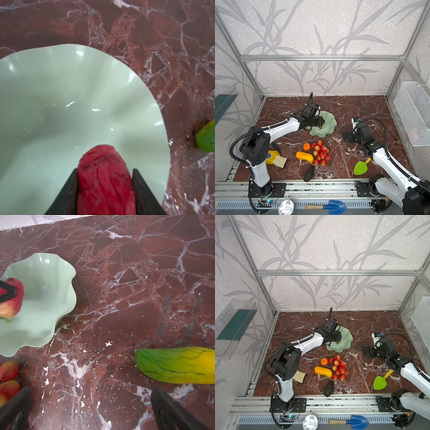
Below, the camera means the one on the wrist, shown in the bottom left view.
Along the line the hand is pointing, how far ahead of the fingertips does the strawberry at column 10, row 310 lie, in meters? Around 0.132 meters forward.
is the strawberry at column 10, row 310 on the gripper's right side nope
Would you say the green-and-yellow fruit at column 187, row 365 is left or right of the gripper? Going by the photo, right.
What distance separates the green-and-yellow fruit at column 187, row 365 from the camera, in meters? The camera is 0.161 meters from the green-and-yellow fruit at column 187, row 365.
In the gripper's frame, where vertically is the strawberry at column 10, row 310 compared with the gripper's line of pointing, in meters? Should be 0.013 meters up.
